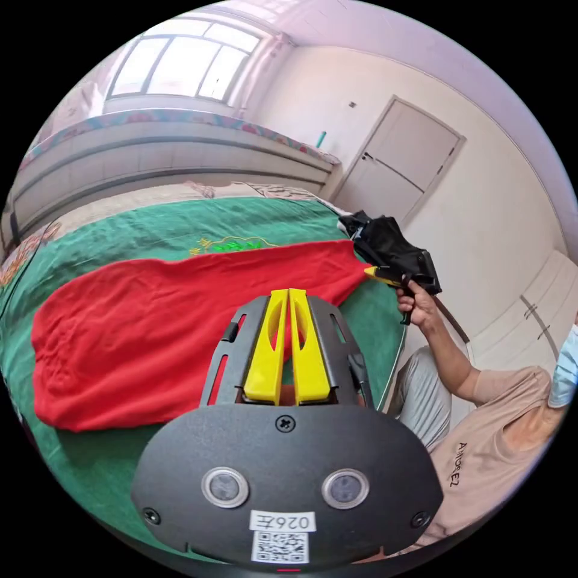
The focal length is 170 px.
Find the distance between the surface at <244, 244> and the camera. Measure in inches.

roughly 21.2in

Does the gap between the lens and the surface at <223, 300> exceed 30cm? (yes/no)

yes

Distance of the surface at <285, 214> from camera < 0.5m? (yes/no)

no

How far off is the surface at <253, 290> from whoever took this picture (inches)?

roughly 16.7in

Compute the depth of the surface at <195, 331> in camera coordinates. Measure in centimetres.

roughly 28.6cm

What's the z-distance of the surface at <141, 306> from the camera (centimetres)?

roughly 26.2cm

